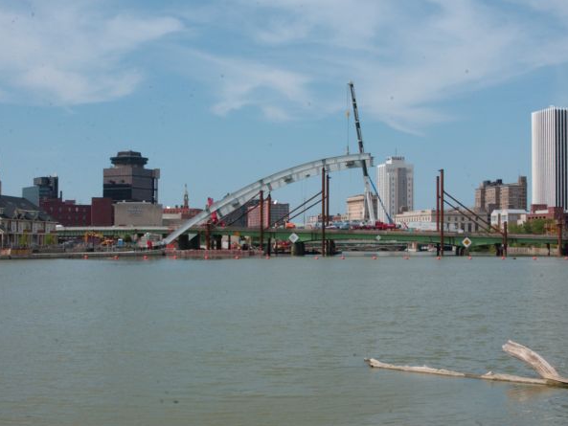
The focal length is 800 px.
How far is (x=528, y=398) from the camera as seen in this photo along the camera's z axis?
63.9ft

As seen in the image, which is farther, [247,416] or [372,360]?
[372,360]

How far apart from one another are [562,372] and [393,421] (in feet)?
24.4

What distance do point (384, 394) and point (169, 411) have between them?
5444mm

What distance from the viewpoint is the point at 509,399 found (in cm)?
1947

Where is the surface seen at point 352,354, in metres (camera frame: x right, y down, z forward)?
(2.27, 4.73, 26.54)

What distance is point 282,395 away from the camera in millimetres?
20707

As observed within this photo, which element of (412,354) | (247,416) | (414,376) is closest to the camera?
(247,416)

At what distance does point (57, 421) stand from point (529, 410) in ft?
36.0

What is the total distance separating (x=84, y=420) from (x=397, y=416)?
723cm

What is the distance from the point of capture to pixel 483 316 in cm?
3769

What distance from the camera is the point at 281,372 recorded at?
23.7 metres

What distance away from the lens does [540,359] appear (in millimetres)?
20053

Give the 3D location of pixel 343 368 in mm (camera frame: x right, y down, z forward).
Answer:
(1806, 4717, 24180)

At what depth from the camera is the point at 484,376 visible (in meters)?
21.5

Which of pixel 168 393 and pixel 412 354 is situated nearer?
pixel 168 393

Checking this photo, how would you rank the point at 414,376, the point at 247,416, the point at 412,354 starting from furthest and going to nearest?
the point at 412,354 → the point at 414,376 → the point at 247,416

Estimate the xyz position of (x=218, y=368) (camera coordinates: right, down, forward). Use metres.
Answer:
(-2.00, 4.78, 24.58)

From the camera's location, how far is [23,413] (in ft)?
63.2

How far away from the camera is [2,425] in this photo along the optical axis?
18.2 meters

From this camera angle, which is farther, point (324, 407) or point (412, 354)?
point (412, 354)

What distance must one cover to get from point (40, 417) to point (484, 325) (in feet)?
67.7

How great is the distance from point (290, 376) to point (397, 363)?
374 cm
